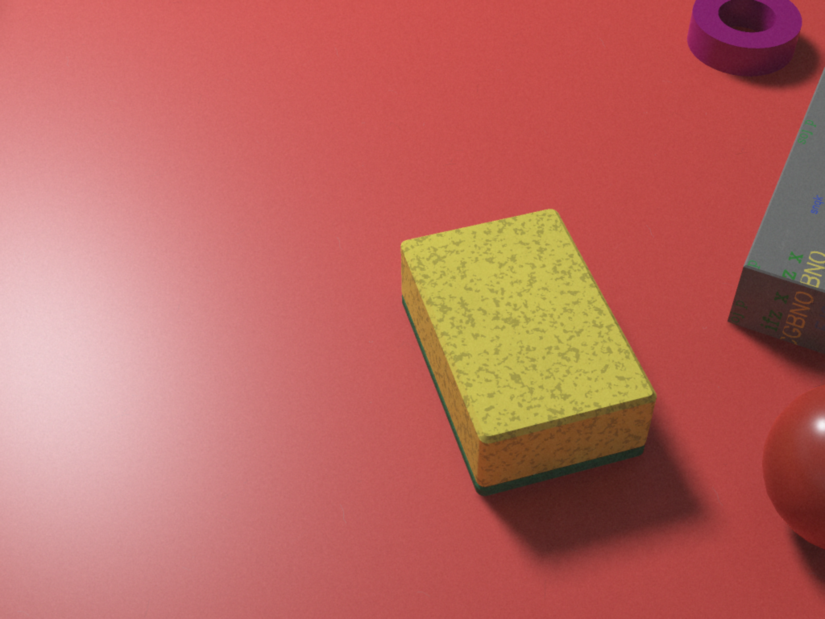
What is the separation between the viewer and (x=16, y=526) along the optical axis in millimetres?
482

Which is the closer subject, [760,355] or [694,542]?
[694,542]

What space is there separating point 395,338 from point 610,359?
106 millimetres

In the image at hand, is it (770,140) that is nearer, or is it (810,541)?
(810,541)

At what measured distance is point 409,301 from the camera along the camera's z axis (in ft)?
1.77

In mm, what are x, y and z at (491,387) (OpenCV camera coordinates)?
(31, 31, 476)

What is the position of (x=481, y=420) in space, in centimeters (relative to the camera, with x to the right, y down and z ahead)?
(2.7, 4.3, 46.5)

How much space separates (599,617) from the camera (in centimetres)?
45.4

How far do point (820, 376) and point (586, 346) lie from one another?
0.383 feet

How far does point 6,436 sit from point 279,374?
118mm

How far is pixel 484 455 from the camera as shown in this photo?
1.532ft

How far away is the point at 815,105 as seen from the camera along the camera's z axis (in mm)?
591

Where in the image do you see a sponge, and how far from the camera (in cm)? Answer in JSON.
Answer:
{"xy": [524, 351], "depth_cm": 48.8}

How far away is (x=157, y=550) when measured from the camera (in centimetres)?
47.4

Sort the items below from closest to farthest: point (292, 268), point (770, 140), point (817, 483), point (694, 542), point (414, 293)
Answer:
point (817, 483) < point (694, 542) < point (414, 293) < point (292, 268) < point (770, 140)

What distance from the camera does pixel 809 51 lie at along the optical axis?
2.239 feet

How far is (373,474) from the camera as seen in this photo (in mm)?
497

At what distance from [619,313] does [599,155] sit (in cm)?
10.8
